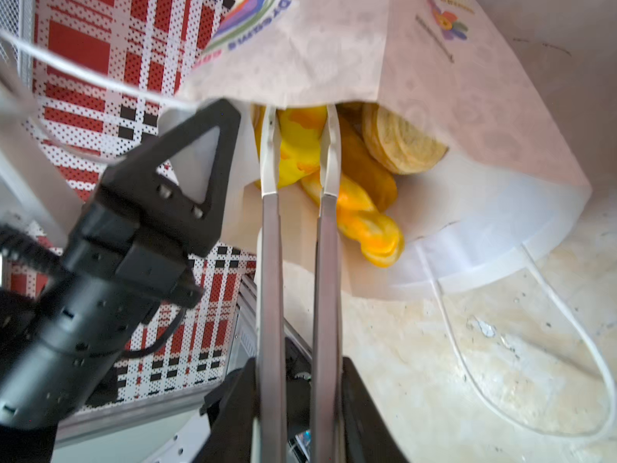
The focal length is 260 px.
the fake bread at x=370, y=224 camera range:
0.19 metres
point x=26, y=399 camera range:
0.13 metres
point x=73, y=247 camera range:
0.11 metres
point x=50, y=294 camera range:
0.13 metres
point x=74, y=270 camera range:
0.11 metres
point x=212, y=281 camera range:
0.59 metres
